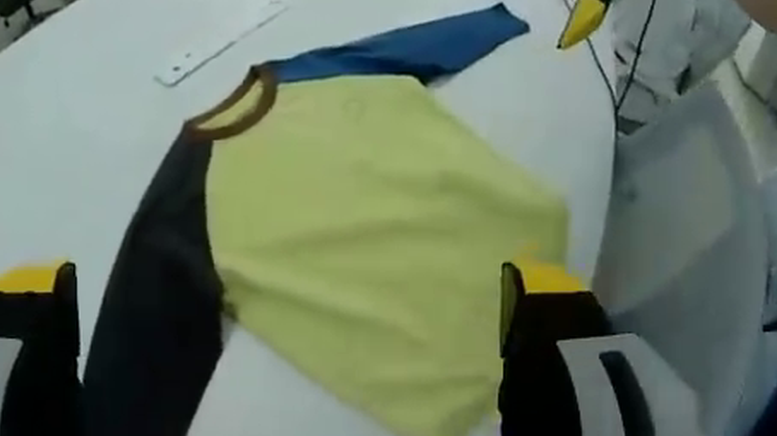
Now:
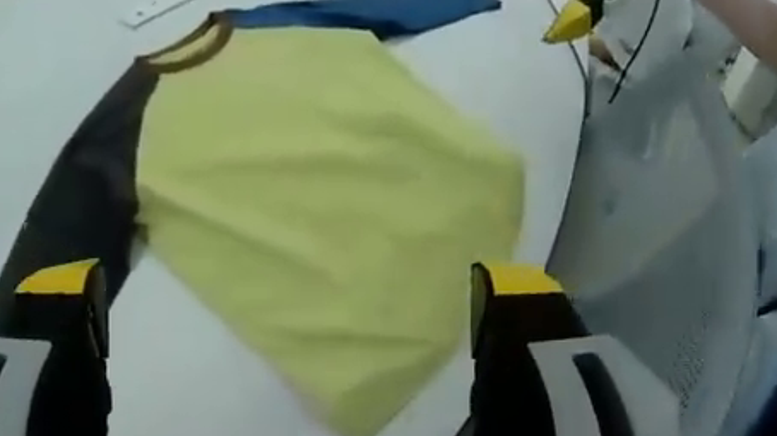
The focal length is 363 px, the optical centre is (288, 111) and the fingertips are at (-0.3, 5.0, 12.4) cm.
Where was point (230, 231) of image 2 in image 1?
[315, 304]
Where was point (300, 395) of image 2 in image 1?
out of view
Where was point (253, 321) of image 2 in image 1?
[347, 381]
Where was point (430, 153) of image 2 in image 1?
[485, 207]
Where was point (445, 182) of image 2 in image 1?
[503, 235]
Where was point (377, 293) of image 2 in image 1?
[451, 342]
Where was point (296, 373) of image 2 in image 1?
[391, 418]
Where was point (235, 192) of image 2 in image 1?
[313, 265]
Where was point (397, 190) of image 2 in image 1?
[461, 248]
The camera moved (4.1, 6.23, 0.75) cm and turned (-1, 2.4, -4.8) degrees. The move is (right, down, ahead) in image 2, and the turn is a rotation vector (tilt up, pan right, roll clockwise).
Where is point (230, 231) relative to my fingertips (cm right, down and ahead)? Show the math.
Match in image 1: (315, 304)
Lens distortion: too large to triangulate
Depth ≈ 25.6 cm
Right of the camera ≈ -4.3 cm
Down from the camera ≈ 8.9 cm
From the fingertips = (right, down, depth) - fingertips = (-4.3, 8.9, 25.6) - (-0.3, 5.0, 12.4) = (-4.0, 3.9, 13.2) cm
Between the fingers? no
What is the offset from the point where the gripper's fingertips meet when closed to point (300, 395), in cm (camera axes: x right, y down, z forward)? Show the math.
Match in image 1: out of view, so can't triangulate
Depth ≈ 17.4 cm
Right of the camera ≈ 0.8 cm
Down from the camera ≈ 17.7 cm
From the fingertips = (right, down, depth) - fingertips = (0.8, 17.7, 17.4) - (-0.3, 5.0, 12.4) = (1.1, 12.7, 5.0) cm
Between the fingers? no
